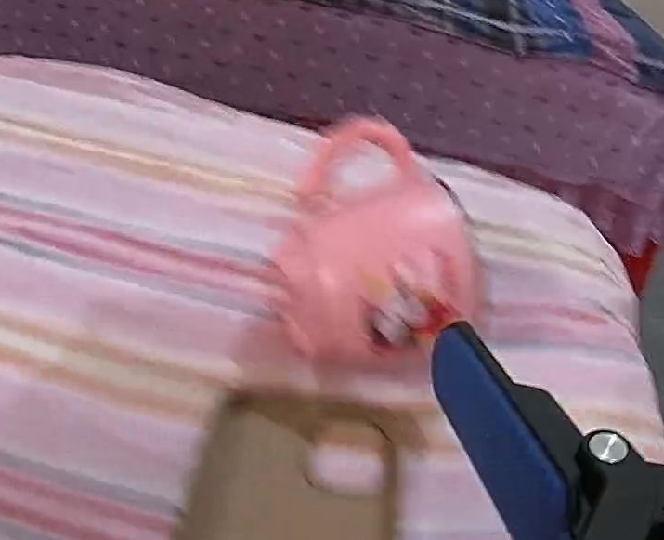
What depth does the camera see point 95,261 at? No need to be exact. 254mm
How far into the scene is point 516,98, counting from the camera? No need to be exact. 745mm
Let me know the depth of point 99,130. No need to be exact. 308mm
